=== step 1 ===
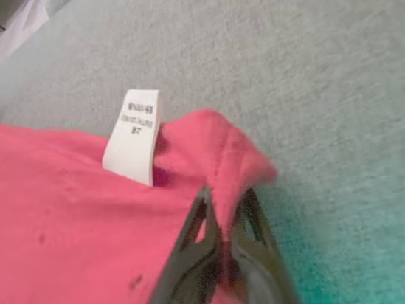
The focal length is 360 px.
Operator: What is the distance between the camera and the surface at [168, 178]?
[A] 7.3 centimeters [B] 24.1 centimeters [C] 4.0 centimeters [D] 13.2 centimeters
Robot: D
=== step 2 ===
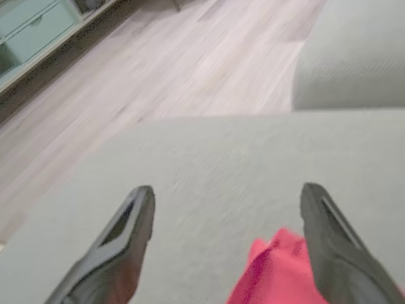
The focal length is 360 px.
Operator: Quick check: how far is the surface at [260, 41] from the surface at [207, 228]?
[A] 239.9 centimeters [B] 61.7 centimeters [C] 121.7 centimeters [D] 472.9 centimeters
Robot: C
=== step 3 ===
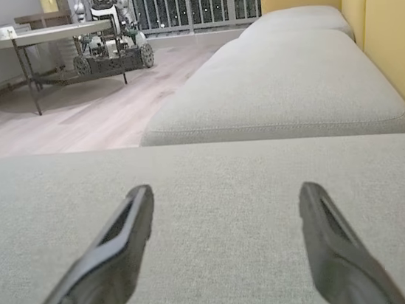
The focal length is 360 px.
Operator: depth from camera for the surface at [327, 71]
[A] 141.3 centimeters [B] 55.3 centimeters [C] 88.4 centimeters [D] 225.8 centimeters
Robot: C
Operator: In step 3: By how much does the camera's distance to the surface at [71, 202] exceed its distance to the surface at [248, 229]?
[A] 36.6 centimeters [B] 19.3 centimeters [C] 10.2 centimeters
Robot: C
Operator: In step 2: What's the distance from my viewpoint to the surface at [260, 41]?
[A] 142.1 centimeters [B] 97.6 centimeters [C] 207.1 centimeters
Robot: A
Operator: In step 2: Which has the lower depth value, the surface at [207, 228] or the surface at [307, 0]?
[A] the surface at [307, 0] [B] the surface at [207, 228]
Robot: B
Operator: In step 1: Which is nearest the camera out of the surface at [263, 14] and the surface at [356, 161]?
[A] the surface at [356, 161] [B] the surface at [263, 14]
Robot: A
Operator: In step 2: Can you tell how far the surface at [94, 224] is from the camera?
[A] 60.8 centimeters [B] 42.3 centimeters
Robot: B
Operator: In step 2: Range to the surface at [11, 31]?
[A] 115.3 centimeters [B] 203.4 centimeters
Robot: B
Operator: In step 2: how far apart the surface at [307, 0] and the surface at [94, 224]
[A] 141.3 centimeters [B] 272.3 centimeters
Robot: A
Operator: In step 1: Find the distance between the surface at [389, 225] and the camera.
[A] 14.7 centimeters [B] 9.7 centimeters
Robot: B
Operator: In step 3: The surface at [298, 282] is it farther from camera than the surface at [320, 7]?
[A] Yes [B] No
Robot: B
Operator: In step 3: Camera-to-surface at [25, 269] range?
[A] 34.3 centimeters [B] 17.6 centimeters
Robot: A
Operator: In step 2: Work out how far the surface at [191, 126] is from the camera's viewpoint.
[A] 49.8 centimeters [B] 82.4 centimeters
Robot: A
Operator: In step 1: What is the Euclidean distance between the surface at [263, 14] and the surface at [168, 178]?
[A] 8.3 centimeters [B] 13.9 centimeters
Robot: A
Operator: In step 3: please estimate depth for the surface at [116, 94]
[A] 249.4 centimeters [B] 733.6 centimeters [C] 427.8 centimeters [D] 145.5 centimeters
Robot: A
